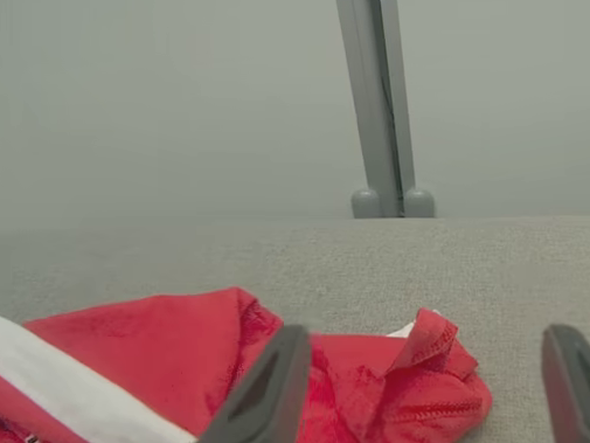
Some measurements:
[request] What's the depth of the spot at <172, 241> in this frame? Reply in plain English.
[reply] Along the camera's viewing axis, the spot at <172, 241> is 0.462 m out.
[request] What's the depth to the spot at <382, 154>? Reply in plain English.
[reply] The spot at <382, 154> lies at roughly 0.746 m from the camera.
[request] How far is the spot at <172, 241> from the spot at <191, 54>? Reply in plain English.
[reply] The 3D distance between the spot at <172, 241> and the spot at <191, 54> comes to 0.365 m.
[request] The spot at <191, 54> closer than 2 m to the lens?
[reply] Yes
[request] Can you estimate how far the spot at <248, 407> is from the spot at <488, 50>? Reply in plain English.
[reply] Between the spot at <488, 50> and the spot at <248, 407>, the distance is 0.632 m.
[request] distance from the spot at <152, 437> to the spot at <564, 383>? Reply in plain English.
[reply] The estimated distance from the spot at <564, 383> to the spot at <152, 437> is 0.147 m.
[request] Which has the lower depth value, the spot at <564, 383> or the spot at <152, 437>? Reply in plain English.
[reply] Out of the spot at <564, 383> and the spot at <152, 437>, closest to the camera is the spot at <564, 383>.
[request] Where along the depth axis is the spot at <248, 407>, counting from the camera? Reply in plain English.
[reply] Seen from the camera, the spot at <248, 407> lies at a depth of 0.085 m.
